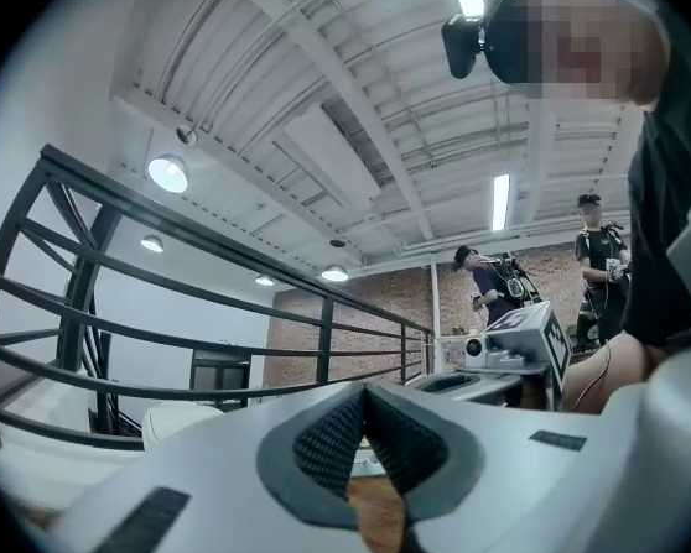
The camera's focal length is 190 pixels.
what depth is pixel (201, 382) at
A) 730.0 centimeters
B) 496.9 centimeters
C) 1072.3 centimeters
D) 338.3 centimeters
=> B
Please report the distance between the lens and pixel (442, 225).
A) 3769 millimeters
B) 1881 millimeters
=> A
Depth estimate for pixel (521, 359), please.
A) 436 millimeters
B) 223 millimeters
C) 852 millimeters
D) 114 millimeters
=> D
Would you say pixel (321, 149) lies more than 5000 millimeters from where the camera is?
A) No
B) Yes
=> A
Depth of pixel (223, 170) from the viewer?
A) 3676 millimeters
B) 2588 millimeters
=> B
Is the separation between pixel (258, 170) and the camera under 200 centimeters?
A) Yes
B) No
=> B
